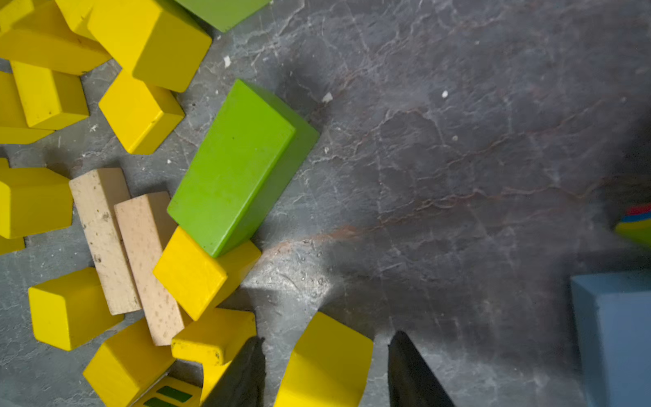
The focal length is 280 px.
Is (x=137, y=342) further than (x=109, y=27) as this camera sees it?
Yes

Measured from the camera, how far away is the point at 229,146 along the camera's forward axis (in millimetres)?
103

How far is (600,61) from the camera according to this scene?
0.093m

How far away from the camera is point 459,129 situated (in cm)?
10.7

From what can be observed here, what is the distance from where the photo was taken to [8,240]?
18.5cm

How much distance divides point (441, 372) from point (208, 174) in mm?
127

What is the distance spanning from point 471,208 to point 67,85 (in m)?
0.215

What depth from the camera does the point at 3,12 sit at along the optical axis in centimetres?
14.9

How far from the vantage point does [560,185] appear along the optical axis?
3.96 inches

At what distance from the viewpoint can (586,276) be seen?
0.100 m

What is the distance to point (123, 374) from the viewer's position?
13.7 cm

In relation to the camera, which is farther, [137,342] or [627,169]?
[137,342]

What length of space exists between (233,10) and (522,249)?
14.9 centimetres

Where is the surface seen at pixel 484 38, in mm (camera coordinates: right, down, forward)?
(58, -56, 101)

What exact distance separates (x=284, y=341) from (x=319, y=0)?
150 mm

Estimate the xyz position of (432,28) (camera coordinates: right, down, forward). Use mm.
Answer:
(41, -62, 105)

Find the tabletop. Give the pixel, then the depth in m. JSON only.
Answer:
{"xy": [490, 134], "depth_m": 0.105}

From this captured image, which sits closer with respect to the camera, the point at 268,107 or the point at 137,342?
the point at 268,107
